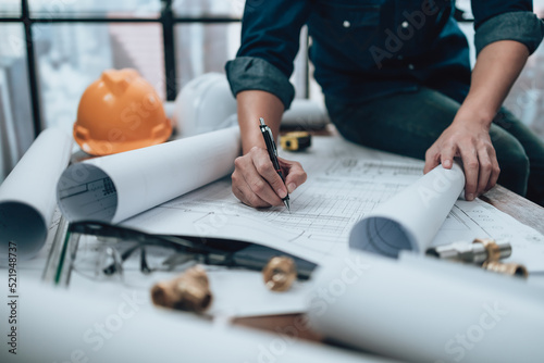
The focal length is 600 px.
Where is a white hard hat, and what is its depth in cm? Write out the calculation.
Position in the image: (205, 105)
Edge pixels: (178, 129), (227, 84)
Size in the image = sqrt((227 - 178)^2 + (129 - 84)^2) = 67 px
True size ≈ 16.8 cm
Distance = focal length * true size / size in the image = 600 * 16.8 / 67 = 150.4 cm
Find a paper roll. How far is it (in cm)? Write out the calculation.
Position in the image: (144, 176)
Edge pixels: (59, 204), (239, 146)
Size in the image = sqrt((239 - 59)^2 + (204 - 146)^2) = 189 px
True size ≈ 27.6 cm
Distance = focal length * true size / size in the image = 600 * 27.6 / 189 = 87.6 cm
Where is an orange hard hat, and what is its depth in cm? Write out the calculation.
Position in the image: (120, 114)
Edge pixels: (74, 125), (162, 105)
Size in the image = sqrt((162 - 74)^2 + (125 - 105)^2) = 90 px
True size ≈ 19.4 cm
Distance = focal length * true size / size in the image = 600 * 19.4 / 90 = 129.3 cm
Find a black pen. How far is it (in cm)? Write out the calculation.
Position in the image: (273, 155)
Edge pixels: (261, 117), (289, 212)
Size in the image = sqrt((289 - 261)^2 + (212 - 117)^2) = 99 px
True size ≈ 15.1 cm
Distance = focal length * true size / size in the image = 600 * 15.1 / 99 = 91.5 cm
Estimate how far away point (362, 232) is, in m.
0.72
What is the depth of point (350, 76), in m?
1.48
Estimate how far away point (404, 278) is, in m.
0.58
